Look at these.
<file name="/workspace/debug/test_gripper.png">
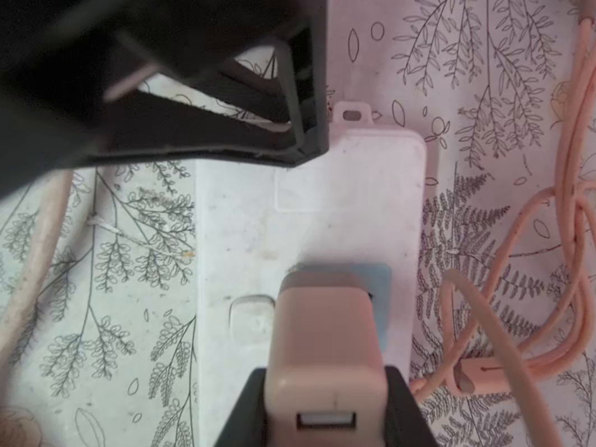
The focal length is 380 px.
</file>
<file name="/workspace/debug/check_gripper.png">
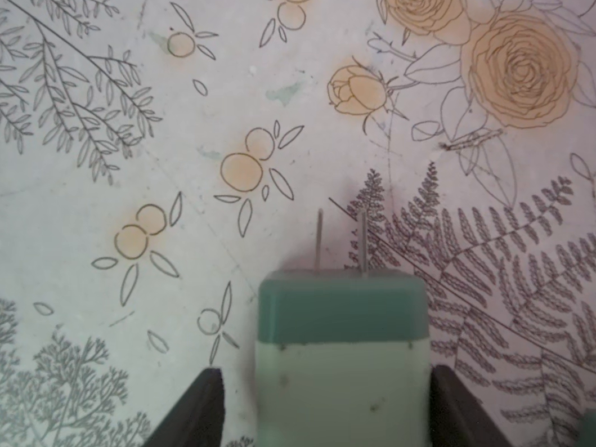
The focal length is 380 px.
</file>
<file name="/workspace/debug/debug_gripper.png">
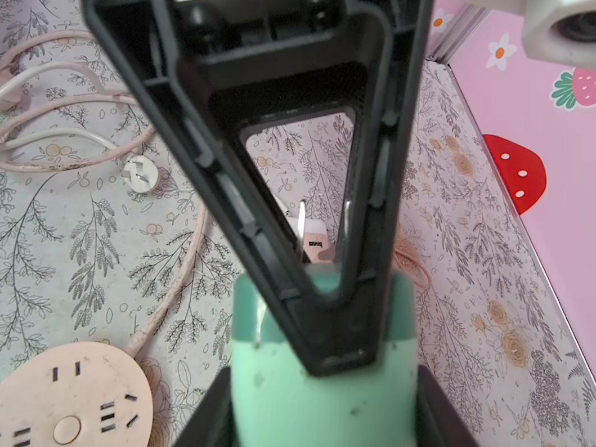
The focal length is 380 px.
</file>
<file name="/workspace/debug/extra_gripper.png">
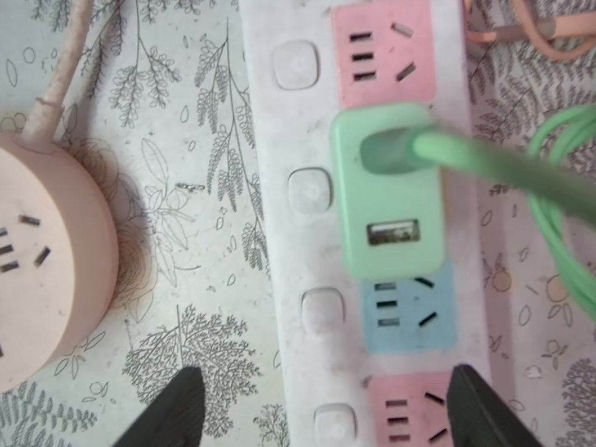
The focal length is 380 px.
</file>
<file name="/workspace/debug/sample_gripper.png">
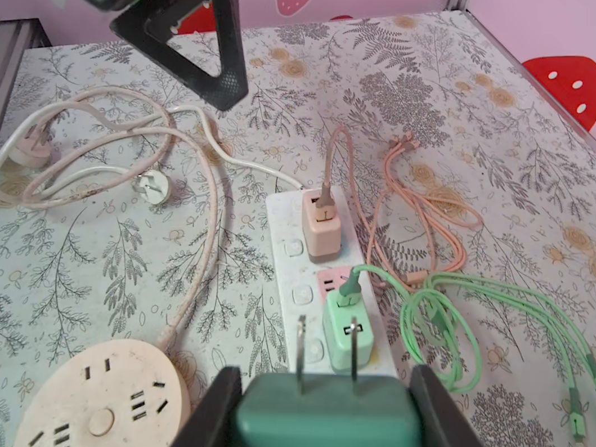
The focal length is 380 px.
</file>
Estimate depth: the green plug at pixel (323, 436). 0.081 metres.
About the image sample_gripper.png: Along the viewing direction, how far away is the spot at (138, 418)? 0.275 metres.
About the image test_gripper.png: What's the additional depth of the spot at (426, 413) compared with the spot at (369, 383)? 0.113 metres.
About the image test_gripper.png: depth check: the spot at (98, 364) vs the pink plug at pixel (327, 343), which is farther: The spot at (98, 364).
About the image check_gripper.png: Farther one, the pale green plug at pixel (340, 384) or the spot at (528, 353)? The spot at (528, 353).
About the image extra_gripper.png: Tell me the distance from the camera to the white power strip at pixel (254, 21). 0.128 metres.
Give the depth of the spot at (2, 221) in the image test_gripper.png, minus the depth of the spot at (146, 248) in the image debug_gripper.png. -0.217 metres.
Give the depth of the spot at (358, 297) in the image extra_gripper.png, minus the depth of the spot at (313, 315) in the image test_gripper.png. 0.047 metres.
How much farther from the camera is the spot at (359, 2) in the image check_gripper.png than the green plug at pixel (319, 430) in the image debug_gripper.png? 0.037 metres.
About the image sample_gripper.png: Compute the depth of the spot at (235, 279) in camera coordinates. 0.359 metres.
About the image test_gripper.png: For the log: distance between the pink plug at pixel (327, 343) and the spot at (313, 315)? 0.009 metres.
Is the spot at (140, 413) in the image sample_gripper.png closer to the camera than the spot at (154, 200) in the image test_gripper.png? No.
